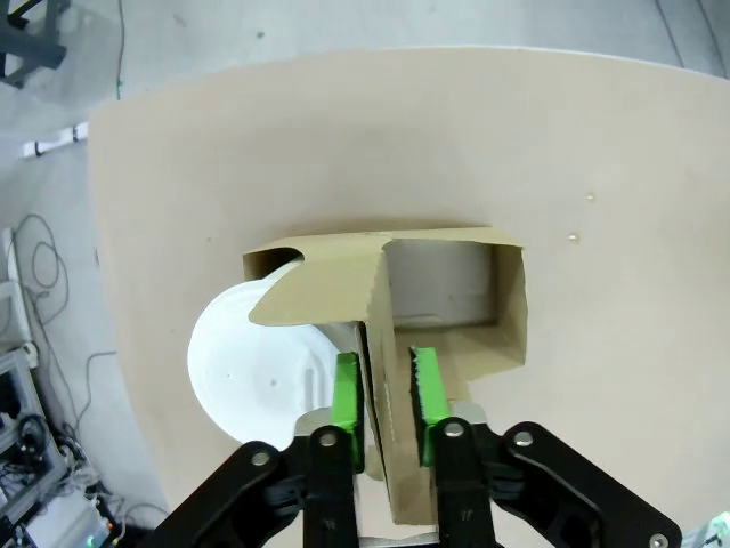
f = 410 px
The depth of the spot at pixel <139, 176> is 0.35 m.
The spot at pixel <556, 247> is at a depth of 0.33 m.
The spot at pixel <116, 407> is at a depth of 1.52 m.
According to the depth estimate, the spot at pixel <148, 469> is 1.58 m from the camera.
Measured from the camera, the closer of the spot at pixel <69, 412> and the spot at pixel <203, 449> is the spot at pixel <203, 449>.
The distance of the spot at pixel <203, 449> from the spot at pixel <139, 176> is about 0.29 m.
